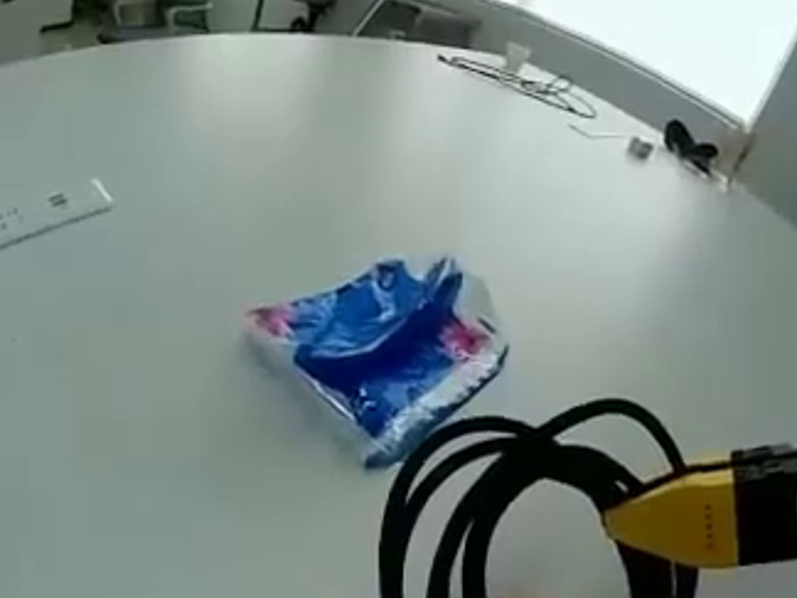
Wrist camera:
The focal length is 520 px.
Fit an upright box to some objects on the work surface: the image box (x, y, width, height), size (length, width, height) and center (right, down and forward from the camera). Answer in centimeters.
1. blue and white package: [248, 258, 259, 210], [14.2, 10.8, 3.6], [-0.4, 1.6, 28.5] cm

